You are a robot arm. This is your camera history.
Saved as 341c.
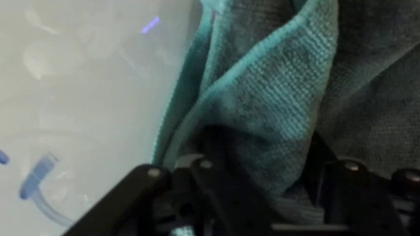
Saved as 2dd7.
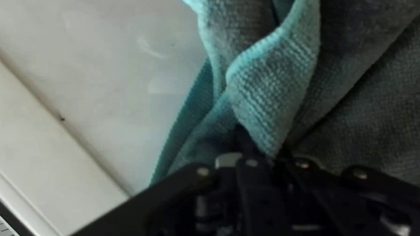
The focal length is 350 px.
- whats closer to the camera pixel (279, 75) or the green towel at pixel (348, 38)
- Pixel (279, 75), it seems.
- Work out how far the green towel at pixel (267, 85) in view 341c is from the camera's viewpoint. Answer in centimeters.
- I'd say 13.3 centimeters.
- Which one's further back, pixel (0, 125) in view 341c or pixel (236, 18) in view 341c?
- It would be pixel (0, 125) in view 341c.
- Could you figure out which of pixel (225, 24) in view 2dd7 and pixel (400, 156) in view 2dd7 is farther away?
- It would be pixel (400, 156) in view 2dd7.
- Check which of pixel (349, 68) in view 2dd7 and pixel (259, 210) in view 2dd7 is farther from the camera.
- Pixel (349, 68) in view 2dd7 lies farther out.
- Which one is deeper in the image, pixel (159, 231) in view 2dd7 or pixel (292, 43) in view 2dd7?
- I'd go with pixel (292, 43) in view 2dd7.
